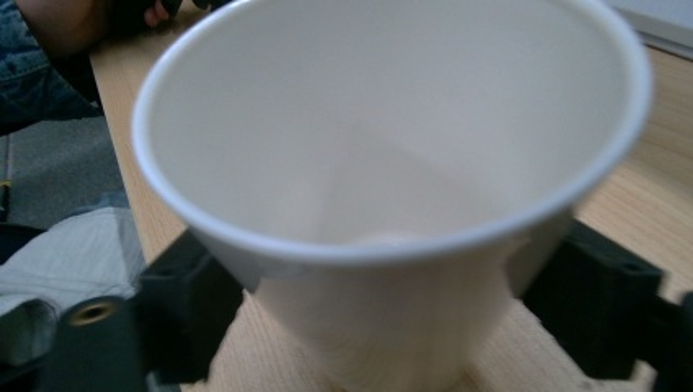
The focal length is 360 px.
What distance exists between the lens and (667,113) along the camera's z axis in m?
0.177

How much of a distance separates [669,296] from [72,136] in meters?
1.534

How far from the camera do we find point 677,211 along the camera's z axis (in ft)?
0.469

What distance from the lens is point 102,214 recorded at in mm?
286

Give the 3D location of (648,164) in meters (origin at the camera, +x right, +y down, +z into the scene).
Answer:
(0.137, -0.014, 0.159)

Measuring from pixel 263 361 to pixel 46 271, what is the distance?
0.753 feet

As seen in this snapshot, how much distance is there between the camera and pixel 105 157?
1117 mm

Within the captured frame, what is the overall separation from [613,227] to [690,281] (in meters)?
0.028

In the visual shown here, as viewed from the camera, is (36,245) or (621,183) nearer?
(621,183)

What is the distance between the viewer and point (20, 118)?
0.916 ft

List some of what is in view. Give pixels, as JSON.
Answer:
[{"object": "cup", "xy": [384, 147]}]

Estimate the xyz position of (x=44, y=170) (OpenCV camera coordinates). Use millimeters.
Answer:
(-954, -79, 1117)

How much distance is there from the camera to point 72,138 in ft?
3.951

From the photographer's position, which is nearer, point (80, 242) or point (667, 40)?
point (667, 40)

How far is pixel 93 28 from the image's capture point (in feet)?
0.948

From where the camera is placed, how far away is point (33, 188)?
1.069 metres

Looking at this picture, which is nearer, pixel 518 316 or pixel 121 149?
pixel 518 316

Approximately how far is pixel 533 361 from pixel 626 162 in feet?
0.351
